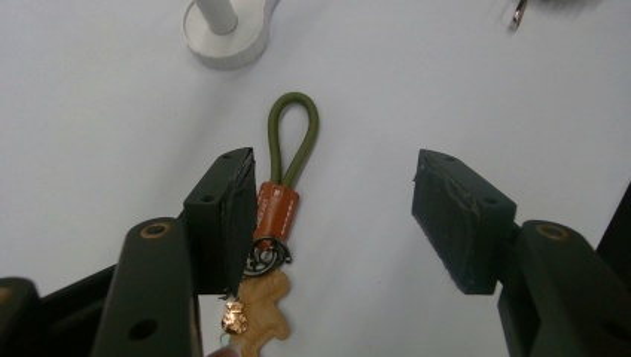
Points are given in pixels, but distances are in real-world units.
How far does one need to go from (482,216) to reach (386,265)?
13.1 centimetres

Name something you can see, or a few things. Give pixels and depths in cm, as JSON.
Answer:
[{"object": "keychain", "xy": [279, 195], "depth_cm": 19.9}]

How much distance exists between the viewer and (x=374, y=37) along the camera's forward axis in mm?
227

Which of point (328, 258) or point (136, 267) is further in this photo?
point (328, 258)

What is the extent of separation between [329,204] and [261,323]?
83mm

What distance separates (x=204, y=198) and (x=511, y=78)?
0.738ft

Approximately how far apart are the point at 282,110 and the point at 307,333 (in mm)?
143

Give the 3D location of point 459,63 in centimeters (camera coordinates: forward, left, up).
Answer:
(22.2, -9.9, 8.0)

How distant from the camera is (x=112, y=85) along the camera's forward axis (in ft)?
0.755

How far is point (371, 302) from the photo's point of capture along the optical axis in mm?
197

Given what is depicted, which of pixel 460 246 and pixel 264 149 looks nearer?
pixel 460 246

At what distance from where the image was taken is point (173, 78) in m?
0.229

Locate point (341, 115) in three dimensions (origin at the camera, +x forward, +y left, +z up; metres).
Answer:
(0.219, -0.017, 0.043)

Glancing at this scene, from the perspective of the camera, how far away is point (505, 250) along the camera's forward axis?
0.079 m

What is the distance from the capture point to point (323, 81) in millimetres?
223

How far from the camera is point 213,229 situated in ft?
0.256

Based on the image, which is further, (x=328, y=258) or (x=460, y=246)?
(x=328, y=258)

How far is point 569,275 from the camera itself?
61 mm
